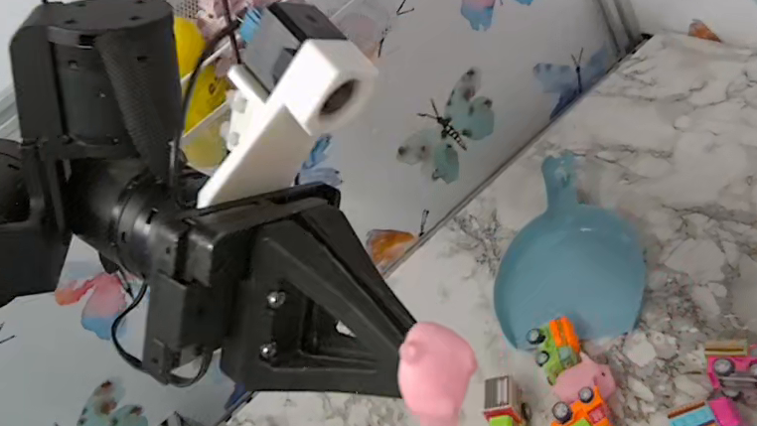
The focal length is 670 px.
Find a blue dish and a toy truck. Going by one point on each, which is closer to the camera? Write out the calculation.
Blue dish: at (574, 259), depth ≈ 63.9 cm
Toy truck: at (508, 421), depth ≈ 53.5 cm
Depths: 53.5 < 63.9
Closer: toy truck
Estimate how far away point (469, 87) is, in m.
0.859
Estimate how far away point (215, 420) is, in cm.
82.0
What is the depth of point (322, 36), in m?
0.246
